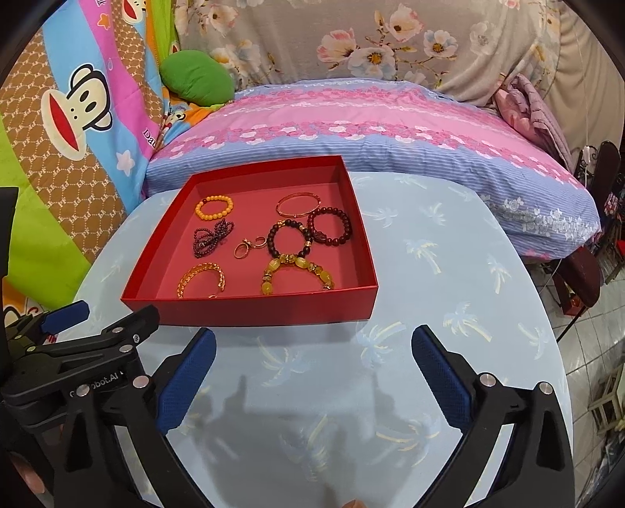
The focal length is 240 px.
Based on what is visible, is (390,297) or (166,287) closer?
(390,297)

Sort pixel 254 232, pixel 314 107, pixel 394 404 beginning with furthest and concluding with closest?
pixel 314 107, pixel 254 232, pixel 394 404

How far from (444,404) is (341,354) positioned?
0.422 feet

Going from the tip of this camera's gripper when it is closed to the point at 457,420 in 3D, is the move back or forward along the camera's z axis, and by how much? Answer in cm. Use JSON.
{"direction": "back", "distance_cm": 7.4}

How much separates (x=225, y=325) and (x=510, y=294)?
306 mm

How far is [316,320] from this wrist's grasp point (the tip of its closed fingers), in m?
0.076

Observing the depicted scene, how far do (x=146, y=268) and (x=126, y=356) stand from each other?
191 millimetres

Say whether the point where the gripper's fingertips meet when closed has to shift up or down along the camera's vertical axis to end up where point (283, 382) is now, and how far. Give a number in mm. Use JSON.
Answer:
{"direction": "down", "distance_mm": 60}

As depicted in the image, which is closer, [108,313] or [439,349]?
[439,349]

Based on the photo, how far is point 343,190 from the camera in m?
0.319

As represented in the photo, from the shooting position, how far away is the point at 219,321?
203 millimetres

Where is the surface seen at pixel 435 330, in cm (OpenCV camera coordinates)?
(11.0, 6.1, 19.4)

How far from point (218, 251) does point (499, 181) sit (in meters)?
0.520

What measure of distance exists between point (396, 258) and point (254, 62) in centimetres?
113.9

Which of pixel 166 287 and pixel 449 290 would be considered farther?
pixel 166 287

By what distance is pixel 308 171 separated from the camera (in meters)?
0.347

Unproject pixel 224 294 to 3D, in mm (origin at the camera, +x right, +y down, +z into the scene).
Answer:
(-92, 32, 238)

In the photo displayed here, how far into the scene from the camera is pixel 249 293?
237 mm

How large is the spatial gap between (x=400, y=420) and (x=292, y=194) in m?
0.311

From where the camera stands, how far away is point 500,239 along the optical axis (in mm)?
263

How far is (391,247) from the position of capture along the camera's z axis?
265 mm

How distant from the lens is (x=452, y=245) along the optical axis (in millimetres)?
260

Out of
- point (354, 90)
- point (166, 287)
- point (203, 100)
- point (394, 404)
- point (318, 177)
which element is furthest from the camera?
point (354, 90)

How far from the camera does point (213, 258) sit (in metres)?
0.276

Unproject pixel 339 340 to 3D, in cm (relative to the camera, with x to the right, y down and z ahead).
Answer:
(2.2, 6.6, 19.9)

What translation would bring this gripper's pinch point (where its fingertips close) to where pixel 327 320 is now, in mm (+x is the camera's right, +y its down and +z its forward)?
(11, 13, 76)

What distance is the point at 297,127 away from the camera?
0.475 m
